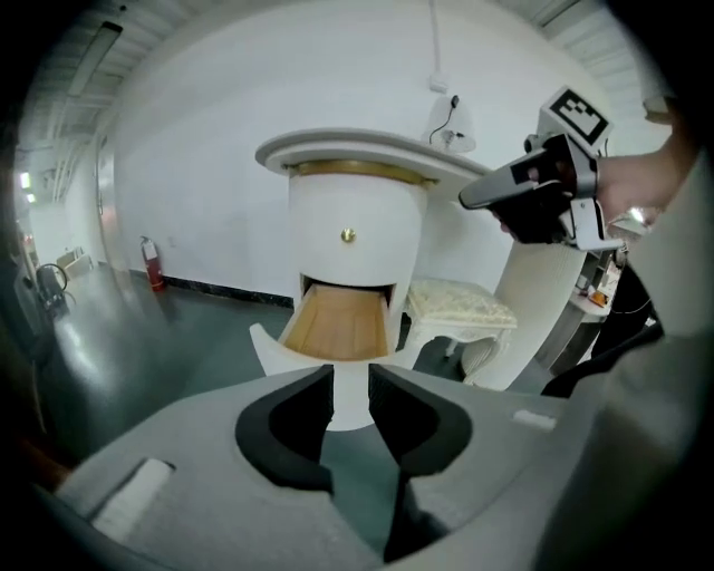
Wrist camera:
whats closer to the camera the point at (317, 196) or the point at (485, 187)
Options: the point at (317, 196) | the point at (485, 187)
the point at (485, 187)
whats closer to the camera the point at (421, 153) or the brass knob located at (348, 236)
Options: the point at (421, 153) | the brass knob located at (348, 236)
the point at (421, 153)
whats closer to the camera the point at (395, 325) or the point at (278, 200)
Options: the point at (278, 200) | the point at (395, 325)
the point at (395, 325)
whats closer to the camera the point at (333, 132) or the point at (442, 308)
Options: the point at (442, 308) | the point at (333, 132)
the point at (333, 132)
